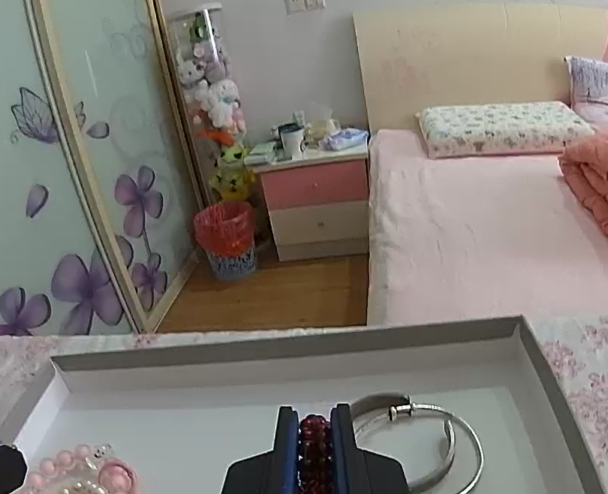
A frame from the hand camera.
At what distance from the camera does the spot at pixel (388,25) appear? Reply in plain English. The spot at pixel (388,25) lies at roughly 181.9 centimeters from the camera.
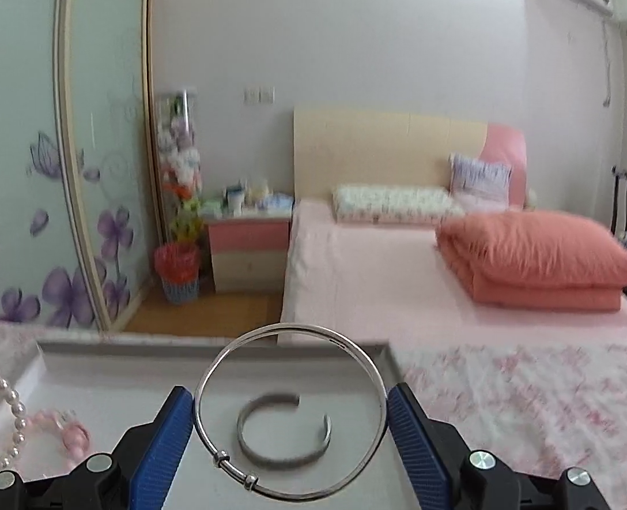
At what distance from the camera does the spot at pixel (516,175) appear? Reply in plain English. The spot at pixel (516,175) lies at roughly 198.1 centimeters from the camera.
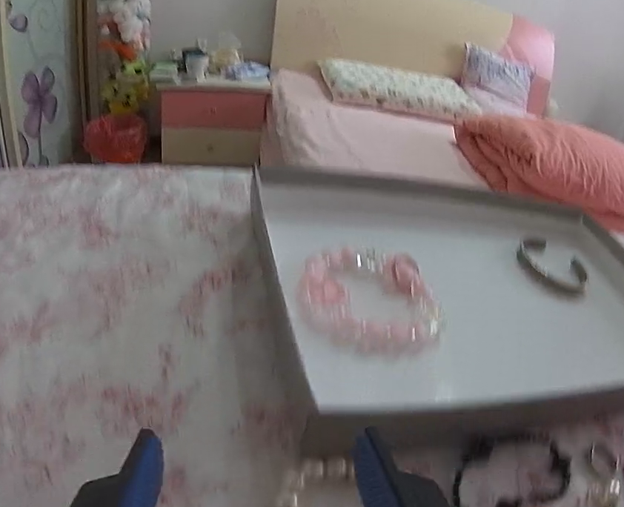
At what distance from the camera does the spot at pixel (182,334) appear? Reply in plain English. The spot at pixel (182,334) lies at roughly 21.8 centimeters from the camera.
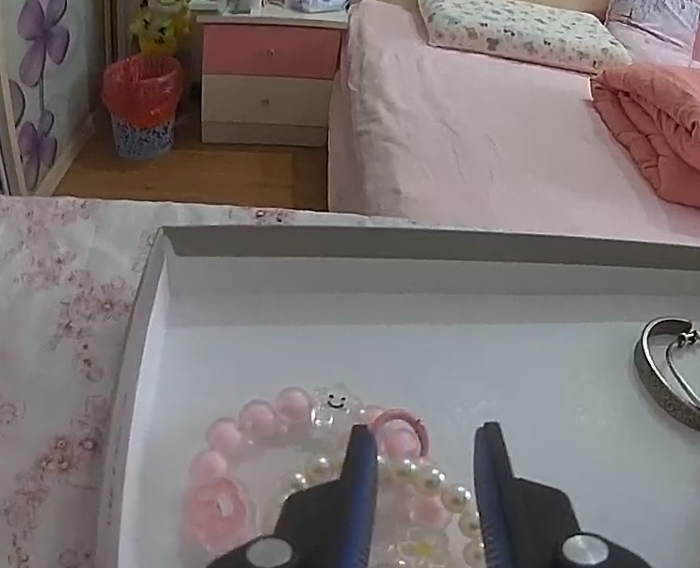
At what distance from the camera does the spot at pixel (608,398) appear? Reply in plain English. The spot at pixel (608,398) lies at roughly 22.1 centimeters from the camera.
